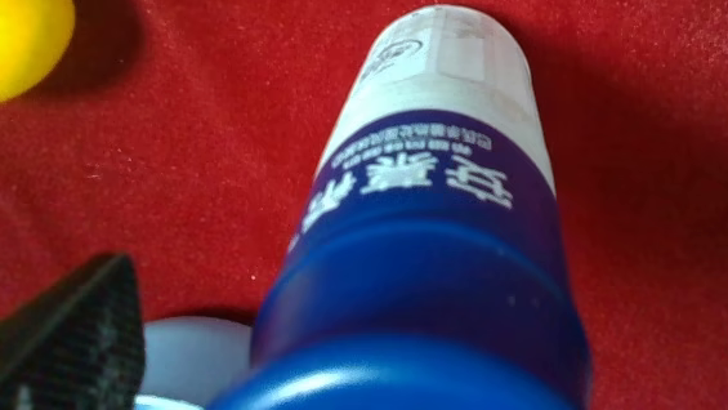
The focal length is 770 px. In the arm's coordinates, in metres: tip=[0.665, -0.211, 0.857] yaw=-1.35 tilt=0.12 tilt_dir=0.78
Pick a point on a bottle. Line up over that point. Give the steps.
Bottle: at (419, 294)
Where the gripper would land: (449, 83)
Offset right in the picture ≈ -0.002 m
Offset up in the picture ≈ 0.018 m, ignoring height (the point only appears below the landing spot because of the viewpoint)
Picture right, in the arm's axes = (cos(yaw), sin(yaw)) = (cos(-1.35), sin(-1.35)) = (0.219, -0.976)
Picture up, in the arm's axes = (-sin(yaw), cos(yaw)) = (0.976, 0.219)
Move = offset right * picture right + offset up * picture up = -0.002 * (0.219, -0.976) + 0.018 * (0.976, 0.219) = (0.017, 0.006) m
Goal = tip + move = (0.665, -0.211) + (0.017, 0.006) = (0.682, -0.205) m
Distance to move = sqrt(0.017^2 + 0.006^2) = 0.018 m
Lined up before the move (within 0.02 m)? 0.018 < 0.02, so yes
